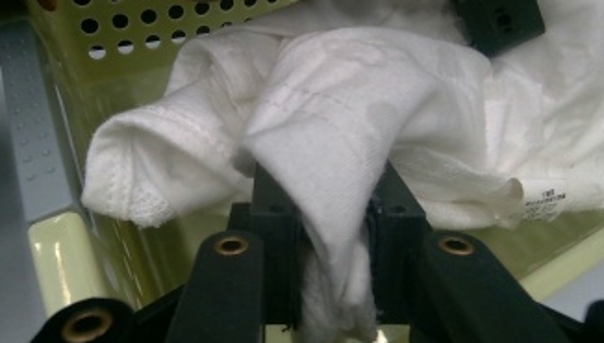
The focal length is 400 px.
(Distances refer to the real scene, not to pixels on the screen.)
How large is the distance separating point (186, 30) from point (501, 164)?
178 mm

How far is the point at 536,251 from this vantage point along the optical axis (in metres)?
0.202

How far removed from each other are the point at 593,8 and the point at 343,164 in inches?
4.59

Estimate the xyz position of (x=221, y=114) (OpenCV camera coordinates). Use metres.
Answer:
(-0.023, -0.016, 0.112)

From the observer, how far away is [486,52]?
5.85 inches

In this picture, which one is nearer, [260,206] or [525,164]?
[260,206]

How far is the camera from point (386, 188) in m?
0.089

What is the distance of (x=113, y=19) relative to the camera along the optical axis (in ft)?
0.664

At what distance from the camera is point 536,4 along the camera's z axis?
0.432ft

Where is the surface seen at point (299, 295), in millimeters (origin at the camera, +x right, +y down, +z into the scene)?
(-1, 25, 83)

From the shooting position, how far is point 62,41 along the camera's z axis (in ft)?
0.632

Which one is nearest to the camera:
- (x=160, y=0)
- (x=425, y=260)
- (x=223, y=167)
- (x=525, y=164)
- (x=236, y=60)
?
(x=425, y=260)

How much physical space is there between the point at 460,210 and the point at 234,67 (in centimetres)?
9.2

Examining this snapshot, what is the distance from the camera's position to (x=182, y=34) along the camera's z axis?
0.230m

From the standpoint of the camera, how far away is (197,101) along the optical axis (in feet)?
0.361

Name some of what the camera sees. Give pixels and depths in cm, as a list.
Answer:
- cloth (356, 91): 9.4 cm

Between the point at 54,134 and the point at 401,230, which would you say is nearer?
the point at 401,230

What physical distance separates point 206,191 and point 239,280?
0.159 feet
